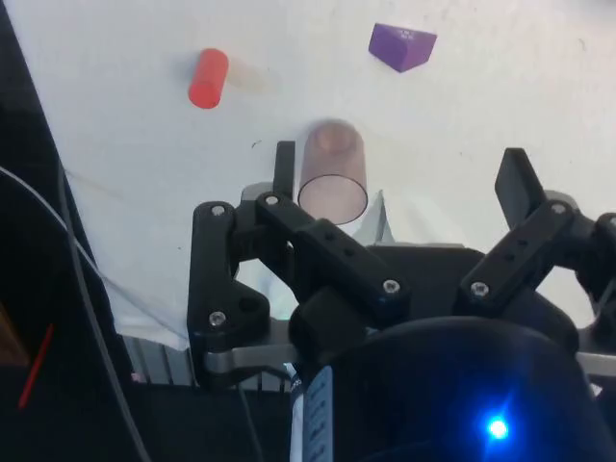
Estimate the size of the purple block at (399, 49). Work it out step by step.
Actual span ~ 5.7 cm
Opposite edges: (369, 43), (430, 55)
Span in the image = sqrt((430 - 369)**2 + (55 - 43)**2) = 62 px
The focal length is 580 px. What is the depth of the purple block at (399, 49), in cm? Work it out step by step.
Depth = focal length * actual span / span in the image = 580 * 5.7 / 62 = 53.3 cm
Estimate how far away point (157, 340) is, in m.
0.936
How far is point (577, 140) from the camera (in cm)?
61.9
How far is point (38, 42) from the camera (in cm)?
56.7
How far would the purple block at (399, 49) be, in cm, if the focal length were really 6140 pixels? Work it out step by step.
Depth = focal length * actual span / span in the image = 6140 * 5.7 / 62 = 564.5 cm
